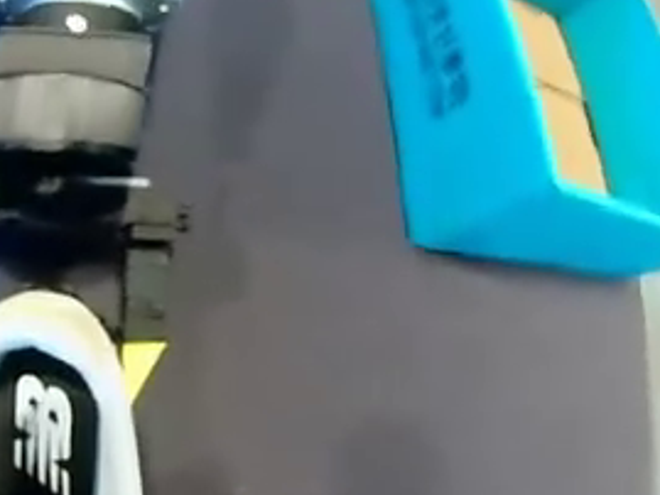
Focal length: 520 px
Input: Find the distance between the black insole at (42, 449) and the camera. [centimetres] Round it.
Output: 21 cm
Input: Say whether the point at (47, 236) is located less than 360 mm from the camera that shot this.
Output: yes
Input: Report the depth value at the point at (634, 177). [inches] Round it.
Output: 19 in
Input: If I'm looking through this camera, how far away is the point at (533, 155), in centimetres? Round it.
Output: 27 cm
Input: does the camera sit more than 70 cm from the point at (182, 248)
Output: no
